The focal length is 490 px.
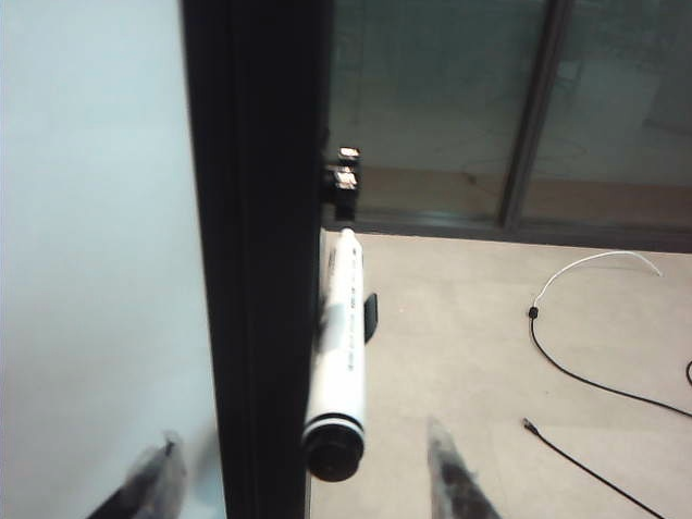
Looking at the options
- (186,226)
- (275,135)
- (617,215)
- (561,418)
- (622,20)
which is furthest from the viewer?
(617,215)

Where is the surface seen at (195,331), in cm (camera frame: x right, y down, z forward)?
(-5.3, 2.5, 17.4)

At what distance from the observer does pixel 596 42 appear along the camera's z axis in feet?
5.203

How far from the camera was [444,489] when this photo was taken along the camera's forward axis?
0.260ft

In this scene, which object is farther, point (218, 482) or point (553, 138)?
point (553, 138)

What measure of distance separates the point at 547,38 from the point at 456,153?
0.456 meters

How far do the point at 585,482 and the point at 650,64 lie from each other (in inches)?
52.99

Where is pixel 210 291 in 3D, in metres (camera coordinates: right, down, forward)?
(-0.044, 0.010, 0.161)

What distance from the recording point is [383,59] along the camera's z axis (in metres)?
1.609

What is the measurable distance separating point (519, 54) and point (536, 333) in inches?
35.44

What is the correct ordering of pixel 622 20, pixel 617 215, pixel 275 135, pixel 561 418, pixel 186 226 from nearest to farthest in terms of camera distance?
pixel 275 135 < pixel 186 226 < pixel 561 418 < pixel 622 20 < pixel 617 215

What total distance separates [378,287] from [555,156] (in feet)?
2.687

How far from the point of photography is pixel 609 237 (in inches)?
78.32

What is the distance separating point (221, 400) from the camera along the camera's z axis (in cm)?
18.7

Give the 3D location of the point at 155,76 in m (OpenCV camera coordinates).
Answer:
(-0.050, -0.048, 0.131)

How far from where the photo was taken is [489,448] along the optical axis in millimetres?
1134

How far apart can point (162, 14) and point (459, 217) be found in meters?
1.877

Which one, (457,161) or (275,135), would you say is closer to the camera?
(275,135)

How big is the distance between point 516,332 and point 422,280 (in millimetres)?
358

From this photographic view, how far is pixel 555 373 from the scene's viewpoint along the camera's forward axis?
4.485 ft

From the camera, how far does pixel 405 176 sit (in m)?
1.835

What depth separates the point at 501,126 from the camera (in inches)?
68.57

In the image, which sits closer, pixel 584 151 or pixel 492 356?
pixel 492 356
